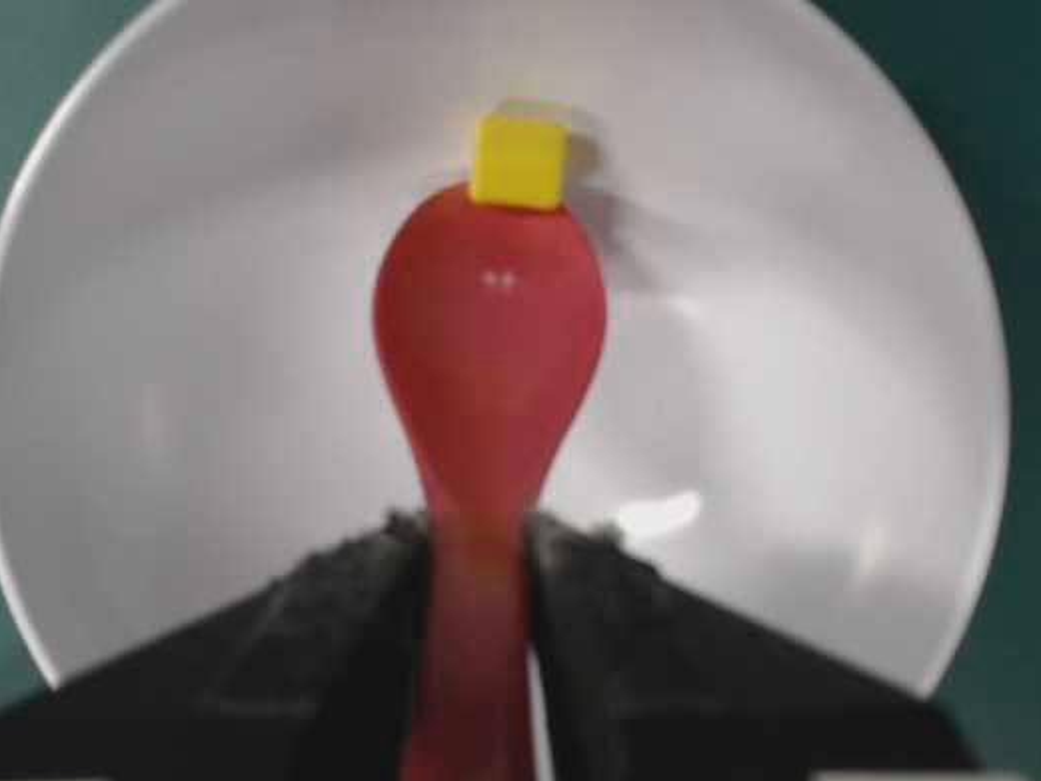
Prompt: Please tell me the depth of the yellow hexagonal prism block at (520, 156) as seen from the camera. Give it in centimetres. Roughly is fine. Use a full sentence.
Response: The estimated depth of the yellow hexagonal prism block at (520, 156) from the camera is 19 centimetres.

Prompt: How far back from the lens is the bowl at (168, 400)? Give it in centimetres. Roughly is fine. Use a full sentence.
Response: The bowl at (168, 400) has a depth from the camera of 23 centimetres.

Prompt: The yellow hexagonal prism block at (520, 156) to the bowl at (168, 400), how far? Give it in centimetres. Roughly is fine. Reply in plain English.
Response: Straight-line distance, the yellow hexagonal prism block at (520, 156) to the bowl at (168, 400): 8 centimetres.

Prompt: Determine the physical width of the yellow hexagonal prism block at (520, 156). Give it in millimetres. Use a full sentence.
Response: The breadth of the yellow hexagonal prism block at (520, 156) is about 13 millimetres.

